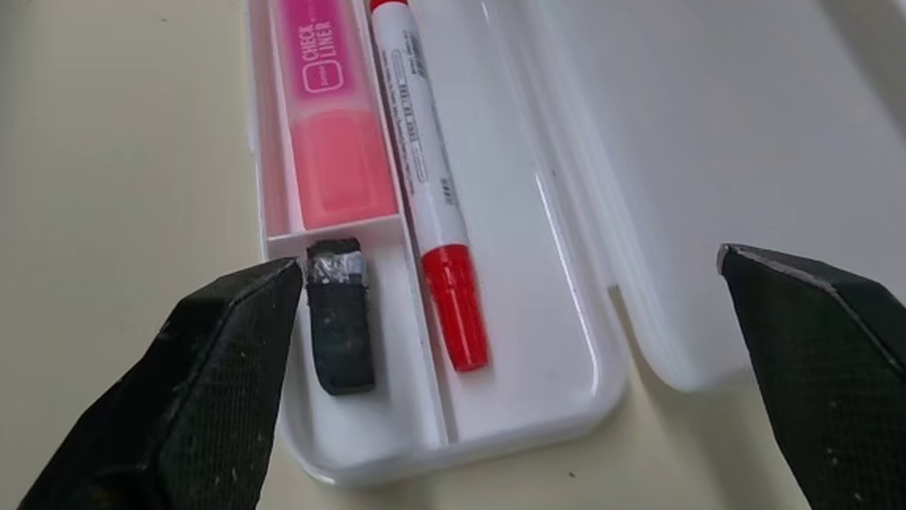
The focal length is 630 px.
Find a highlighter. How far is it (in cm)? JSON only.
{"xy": [341, 163], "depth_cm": 17.8}
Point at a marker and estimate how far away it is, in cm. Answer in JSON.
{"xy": [439, 229], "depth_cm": 17.4}
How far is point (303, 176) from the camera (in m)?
0.177
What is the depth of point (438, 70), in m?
0.211
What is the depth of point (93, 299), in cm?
17.1
